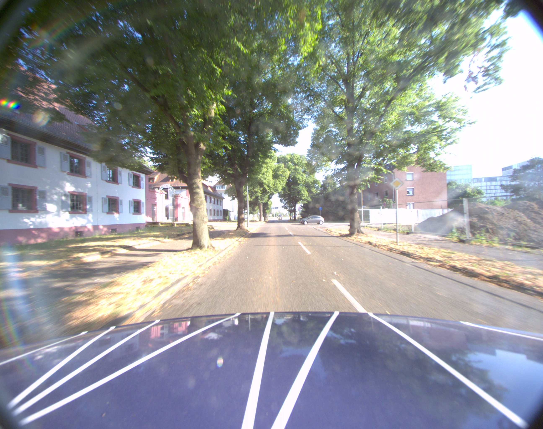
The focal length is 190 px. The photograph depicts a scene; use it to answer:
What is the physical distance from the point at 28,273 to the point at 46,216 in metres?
11.8

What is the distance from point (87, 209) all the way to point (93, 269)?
1396 centimetres

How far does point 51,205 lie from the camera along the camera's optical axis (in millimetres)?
13143

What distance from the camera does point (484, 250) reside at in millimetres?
7469

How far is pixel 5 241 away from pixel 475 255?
74.5 ft

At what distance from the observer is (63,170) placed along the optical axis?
45.7ft

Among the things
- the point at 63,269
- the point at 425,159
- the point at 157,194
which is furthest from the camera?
the point at 157,194

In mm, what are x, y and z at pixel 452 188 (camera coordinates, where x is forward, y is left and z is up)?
(51504, -48630, 7742)

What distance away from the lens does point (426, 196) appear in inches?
1355

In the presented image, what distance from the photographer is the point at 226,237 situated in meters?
13.2

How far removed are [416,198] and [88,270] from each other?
141 ft

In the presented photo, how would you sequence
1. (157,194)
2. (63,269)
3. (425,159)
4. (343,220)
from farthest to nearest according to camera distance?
(343,220) > (157,194) > (425,159) > (63,269)

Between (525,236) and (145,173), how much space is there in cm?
3351

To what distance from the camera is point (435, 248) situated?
8152 millimetres

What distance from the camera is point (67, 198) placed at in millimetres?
14119

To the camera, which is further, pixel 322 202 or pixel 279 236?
pixel 322 202

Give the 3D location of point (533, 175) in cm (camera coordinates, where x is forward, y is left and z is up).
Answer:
(5148, -7043, 1112)

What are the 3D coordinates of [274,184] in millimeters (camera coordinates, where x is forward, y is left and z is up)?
(41300, -396, 7029)

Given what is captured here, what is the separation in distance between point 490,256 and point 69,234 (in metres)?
23.8

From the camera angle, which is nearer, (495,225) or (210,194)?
(495,225)

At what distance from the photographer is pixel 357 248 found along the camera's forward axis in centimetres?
908

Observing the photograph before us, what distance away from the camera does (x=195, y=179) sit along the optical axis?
7437 mm

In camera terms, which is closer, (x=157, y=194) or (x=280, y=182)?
(x=157, y=194)
